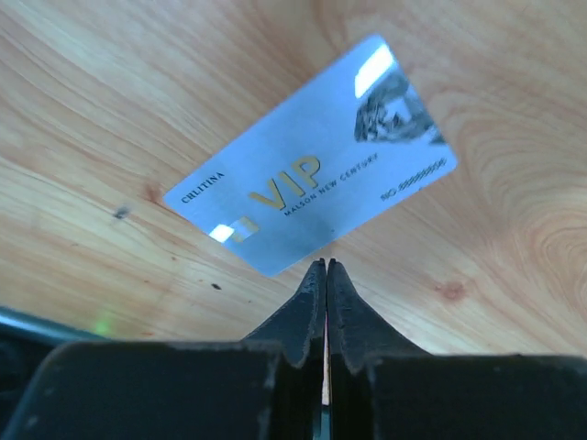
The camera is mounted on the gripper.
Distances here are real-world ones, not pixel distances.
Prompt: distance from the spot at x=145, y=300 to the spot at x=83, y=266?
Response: Roughly 2.7cm

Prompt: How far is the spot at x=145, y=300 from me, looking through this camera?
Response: Roughly 16.8cm

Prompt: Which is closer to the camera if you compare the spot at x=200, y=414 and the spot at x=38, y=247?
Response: The spot at x=200, y=414

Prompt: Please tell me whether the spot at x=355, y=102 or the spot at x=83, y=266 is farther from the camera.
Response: The spot at x=83, y=266

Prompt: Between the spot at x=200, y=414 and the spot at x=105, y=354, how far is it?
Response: Roughly 1.0cm

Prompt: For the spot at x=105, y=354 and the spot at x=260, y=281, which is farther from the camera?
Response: The spot at x=260, y=281

